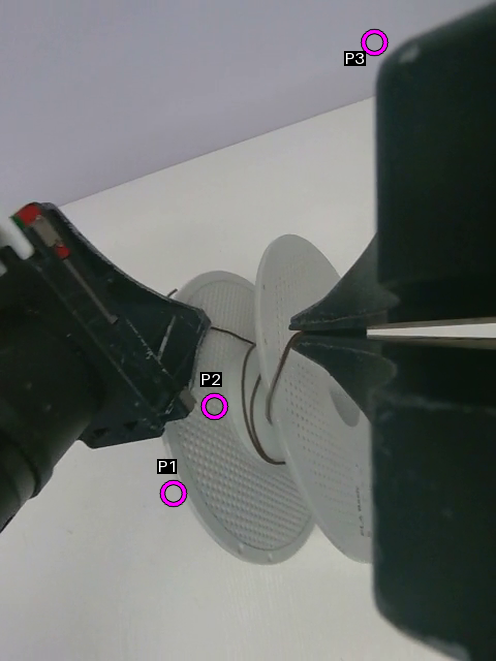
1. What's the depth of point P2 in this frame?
Approx. 235 millimeters
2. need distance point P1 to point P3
Approx. 582 millimeters
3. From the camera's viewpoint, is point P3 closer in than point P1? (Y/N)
N
